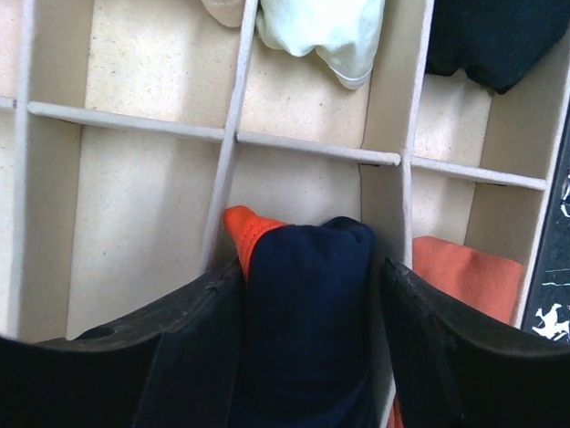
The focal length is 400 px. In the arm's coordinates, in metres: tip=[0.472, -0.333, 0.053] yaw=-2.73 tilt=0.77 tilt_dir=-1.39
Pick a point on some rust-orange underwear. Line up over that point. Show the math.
Rust-orange underwear: pixel (469, 277)
Where the gripper would land: (312, 259)
Error right in the image ≈ 0.054 m
Error up in the image ≈ -0.005 m
Image right, in the arm's axes = (cos(yaw), sin(yaw)) = (cos(-2.73), sin(-2.73)) = (-0.916, -0.400)
Image up, in the arm's axes = (-sin(yaw), cos(yaw)) = (0.400, -0.916)
Move = error right × image right + error up × image up = 0.054 × (-0.916, -0.400) + (-0.005) × (0.400, -0.916) = (-0.051, -0.017) m
Target = tip + move = (0.472, -0.333) + (-0.051, -0.017) = (0.421, -0.350) m
Length of the move = √((-0.051)² + (-0.017)²) = 0.054 m
Lined up already (within 0.02 m)? 0.054 ≥ 0.02, so no
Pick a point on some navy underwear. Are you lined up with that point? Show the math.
Navy underwear: pixel (309, 332)
Where the gripper would land: (312, 259)
Error right in the image ≈ -0.006 m
Error up in the image ≈ -0.017 m
Image right, in the arm's axes = (cos(yaw), sin(yaw)) = (cos(-2.73), sin(-2.73)) = (-0.916, -0.400)
Image up, in the arm's axes = (-sin(yaw), cos(yaw)) = (0.400, -0.916)
Move = error right × image right + error up × image up = -0.006 × (-0.916, -0.400) + (-0.017) × (0.400, -0.916) = (-0.001, 0.018) m
Target = tip + move = (0.472, -0.333) + (-0.001, 0.018) = (0.471, -0.315) m
Length of the move = √((-0.001)² + 0.018²) = 0.018 m
Lined up (within 0.02 m)? 0.018 < 0.02, so yes
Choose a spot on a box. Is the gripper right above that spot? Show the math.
Box: pixel (323, 151)
Where the gripper would land: (312, 259)
Error right in the image ≈ 0.001 m
Error up in the image ≈ 0.040 m
Image right, in the arm's axes = (cos(yaw), sin(yaw)) = (cos(-2.73), sin(-2.73)) = (-0.916, -0.400)
Image up, in the arm's axes = (-sin(yaw), cos(yaw)) = (0.400, -0.916)
Move = error right × image right + error up × image up = 0.001 × (-0.916, -0.400) + 0.040 × (0.400, -0.916) = (0.015, -0.037) m
Target = tip + move = (0.472, -0.333) + (0.015, -0.037) = (0.487, -0.370) m
Length of the move = √(0.015² + (-0.037)²) = 0.040 m
Lined up (within 0.02 m)? 0.040 ≥ 0.02, so no
